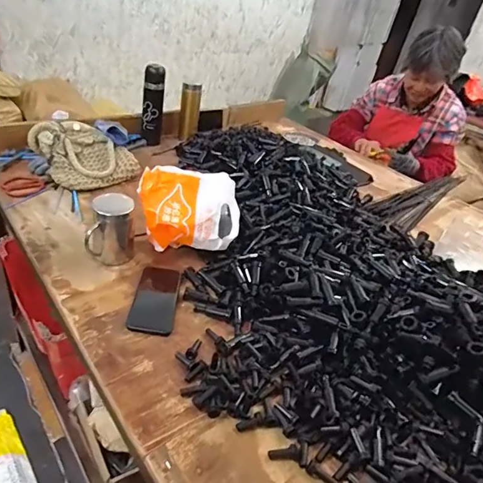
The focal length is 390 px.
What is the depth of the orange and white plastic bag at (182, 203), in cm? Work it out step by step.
Edges: (141, 208), (239, 209)
Physical span ≈ 19.8 cm
Apparent span = √((239 − 141)² + (209 − 208)²) = 98 px
Depth = focal length × physical span ÷ apparent span = 390 × 19.8 ÷ 98 = 78.8 cm
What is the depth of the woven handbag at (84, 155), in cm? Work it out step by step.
Edges: (36, 123), (123, 182)
Physical span ≈ 27.7 cm
Apparent span = √((123 − 36)² + (182 − 123)²) = 105 px
Depth = focal length × physical span ÷ apparent span = 390 × 27.7 ÷ 105 = 102.9 cm
